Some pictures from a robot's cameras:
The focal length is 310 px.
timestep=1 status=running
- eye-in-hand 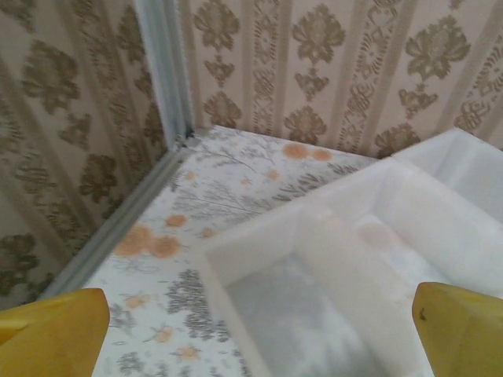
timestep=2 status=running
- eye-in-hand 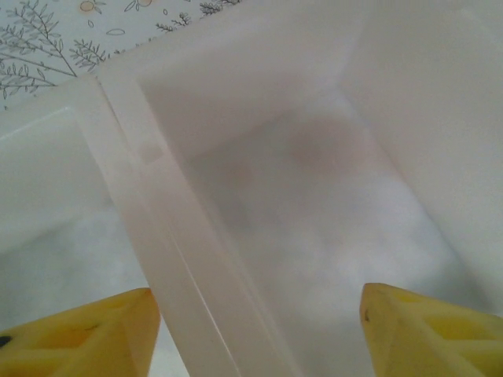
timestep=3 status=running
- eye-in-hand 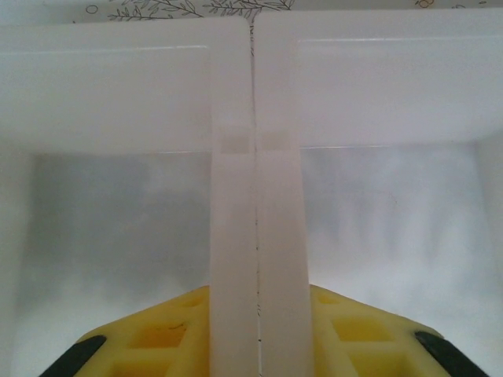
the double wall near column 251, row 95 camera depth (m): 0.073
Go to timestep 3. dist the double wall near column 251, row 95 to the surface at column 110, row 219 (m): 0.106
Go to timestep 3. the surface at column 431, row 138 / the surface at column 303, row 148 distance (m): 0.060
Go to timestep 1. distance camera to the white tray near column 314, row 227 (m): 0.283
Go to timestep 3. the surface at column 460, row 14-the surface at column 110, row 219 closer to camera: surface at column 460, row 14
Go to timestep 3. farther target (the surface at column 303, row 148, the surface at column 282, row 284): surface at column 303, row 148
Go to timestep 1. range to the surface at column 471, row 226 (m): 0.282
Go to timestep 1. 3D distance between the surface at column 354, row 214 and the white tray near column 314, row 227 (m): 0.105
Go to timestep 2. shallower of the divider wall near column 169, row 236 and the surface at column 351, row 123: divider wall near column 169, row 236
